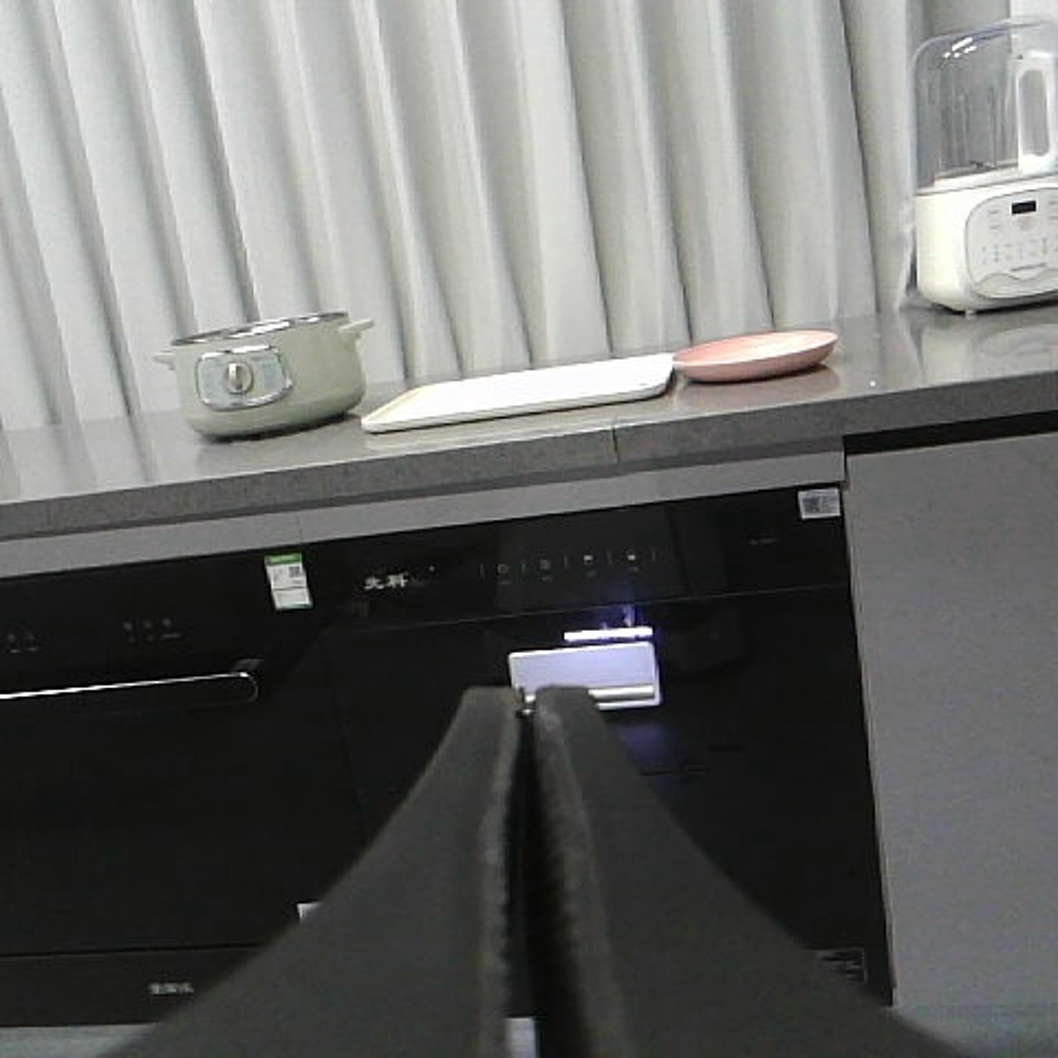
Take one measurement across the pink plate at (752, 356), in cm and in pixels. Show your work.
Real span ~ 17.8 cm
Endpoints: (675, 366), (833, 347)
Apparent span = sqrt((833 - 675)**2 + (366 - 347)**2) = 159 px
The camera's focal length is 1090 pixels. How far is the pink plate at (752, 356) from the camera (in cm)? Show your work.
Distance = focal length * real span / apparent span = 1090 * 17.8 / 159 = 122.0 cm
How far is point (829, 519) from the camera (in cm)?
111.7
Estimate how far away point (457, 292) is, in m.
1.765
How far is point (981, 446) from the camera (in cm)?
107.1
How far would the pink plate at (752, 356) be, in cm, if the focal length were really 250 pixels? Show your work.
Distance = focal length * real span / apparent span = 250 * 17.8 / 159 = 28.0 cm
